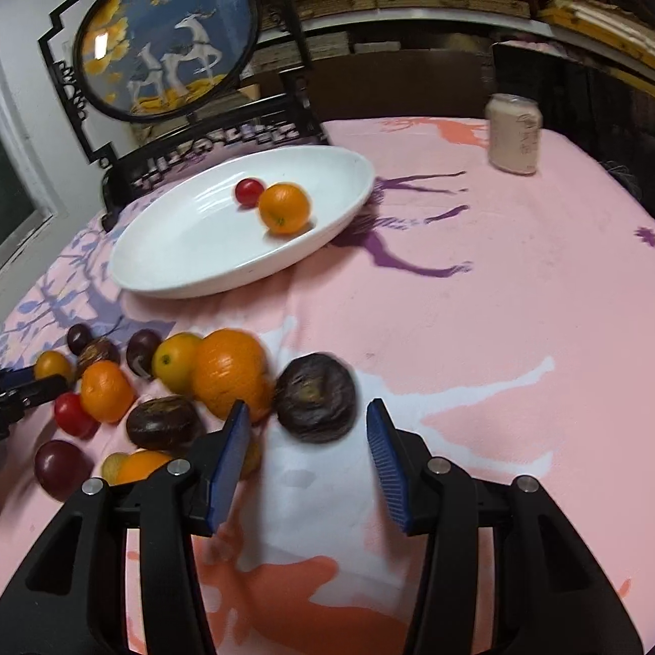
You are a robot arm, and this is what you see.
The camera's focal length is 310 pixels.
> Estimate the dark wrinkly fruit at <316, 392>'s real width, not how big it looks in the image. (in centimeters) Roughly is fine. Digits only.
4
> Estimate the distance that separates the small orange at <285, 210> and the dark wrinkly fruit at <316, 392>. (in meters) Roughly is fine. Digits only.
0.14
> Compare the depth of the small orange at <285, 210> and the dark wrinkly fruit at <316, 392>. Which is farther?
small orange
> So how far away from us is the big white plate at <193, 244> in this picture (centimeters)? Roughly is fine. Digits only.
28
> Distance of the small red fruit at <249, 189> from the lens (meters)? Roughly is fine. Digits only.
0.28
